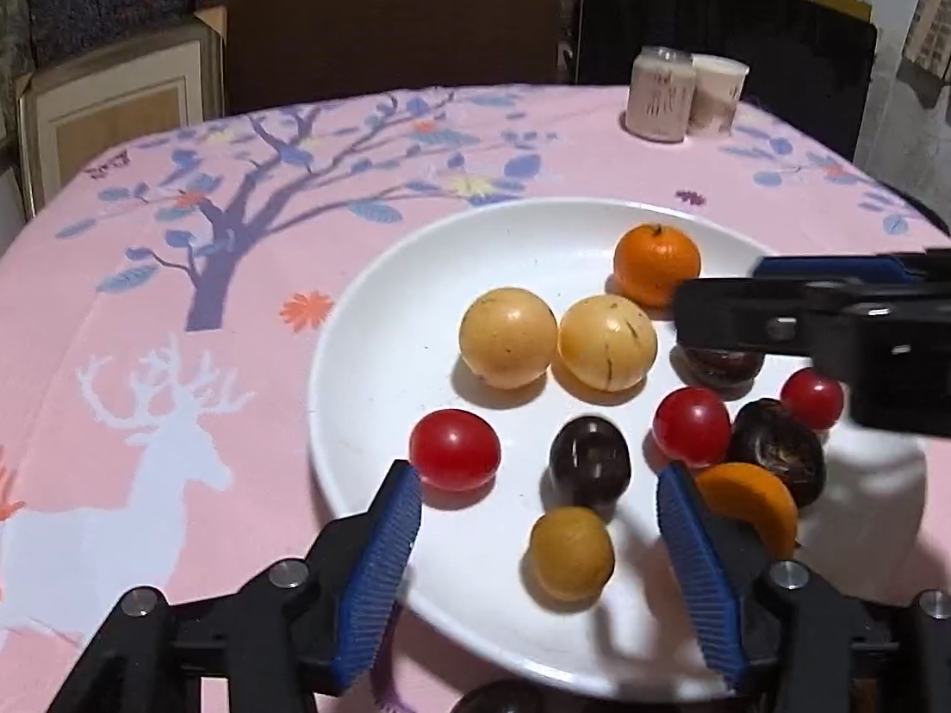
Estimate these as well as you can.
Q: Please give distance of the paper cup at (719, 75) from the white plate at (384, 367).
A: 0.459 m
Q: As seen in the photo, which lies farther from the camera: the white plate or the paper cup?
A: The paper cup
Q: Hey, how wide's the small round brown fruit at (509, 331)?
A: 0.039 m
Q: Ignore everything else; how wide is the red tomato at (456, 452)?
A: 0.031 m
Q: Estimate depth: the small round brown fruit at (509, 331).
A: 0.204 m
